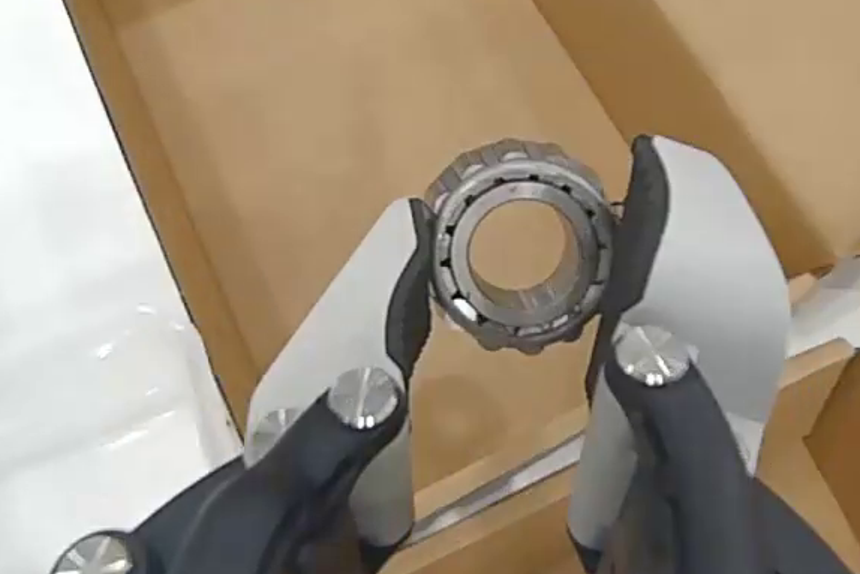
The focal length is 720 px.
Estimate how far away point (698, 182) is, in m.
0.107
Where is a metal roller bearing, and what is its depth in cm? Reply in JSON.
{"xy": [550, 310], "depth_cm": 12.9}
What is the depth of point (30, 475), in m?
0.287
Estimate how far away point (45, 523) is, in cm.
28.1
